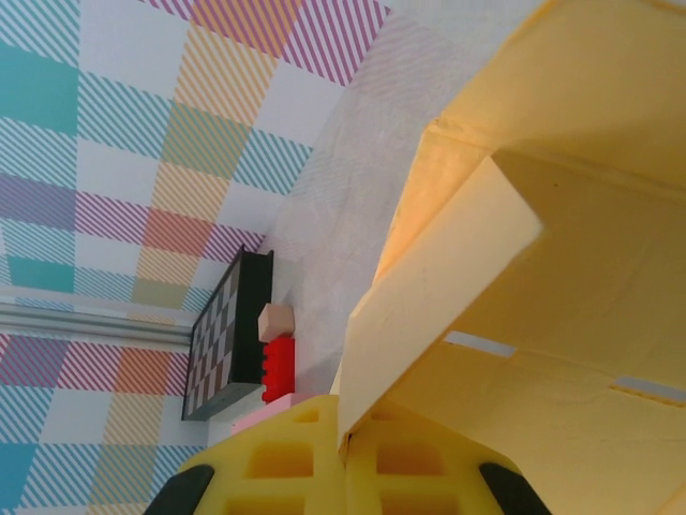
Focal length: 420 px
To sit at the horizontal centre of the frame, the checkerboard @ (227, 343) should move right.
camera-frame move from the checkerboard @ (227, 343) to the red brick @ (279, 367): 3.2 in right, 0.0 in down and 4.5 in back
